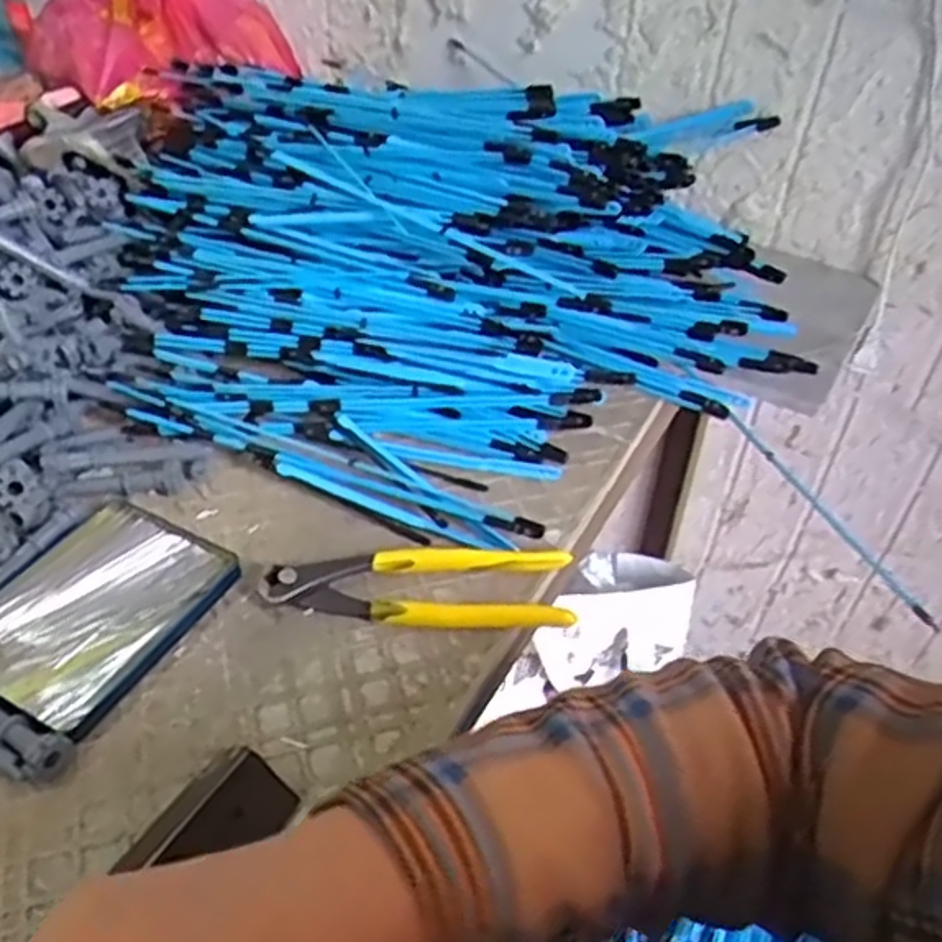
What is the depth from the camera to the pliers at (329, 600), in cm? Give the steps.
Opposite edges: (266, 570), (563, 568)
Real span across the line of sight ~ 16.1 cm
Span in the image = sqrt((563 - 266)**2 + (570 - 568)**2) = 297 px
Focal length ~ 930 px
Distance = focal length * real span / span in the image = 930 * 16.1 / 297 = 50.4 cm
